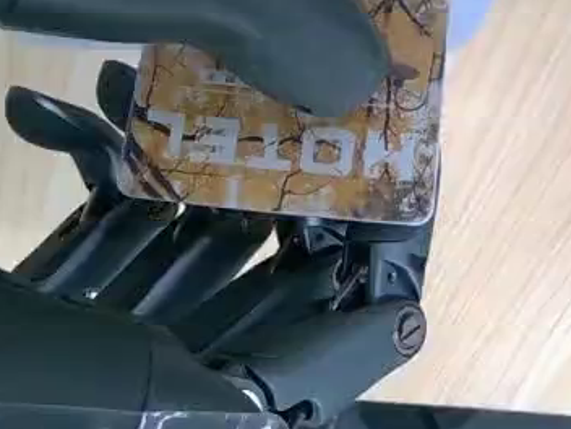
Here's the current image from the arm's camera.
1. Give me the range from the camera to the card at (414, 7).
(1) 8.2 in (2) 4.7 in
(2) 4.7 in
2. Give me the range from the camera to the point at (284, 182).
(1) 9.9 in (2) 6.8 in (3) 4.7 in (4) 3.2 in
(3) 4.7 in
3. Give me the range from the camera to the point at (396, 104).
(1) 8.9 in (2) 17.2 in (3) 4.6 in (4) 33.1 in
(3) 4.6 in
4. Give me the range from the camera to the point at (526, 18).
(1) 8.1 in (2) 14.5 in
(1) 8.1 in
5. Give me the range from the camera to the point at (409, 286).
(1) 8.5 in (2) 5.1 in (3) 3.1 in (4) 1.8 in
(2) 5.1 in
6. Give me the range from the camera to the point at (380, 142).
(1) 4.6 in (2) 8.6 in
(1) 4.6 in
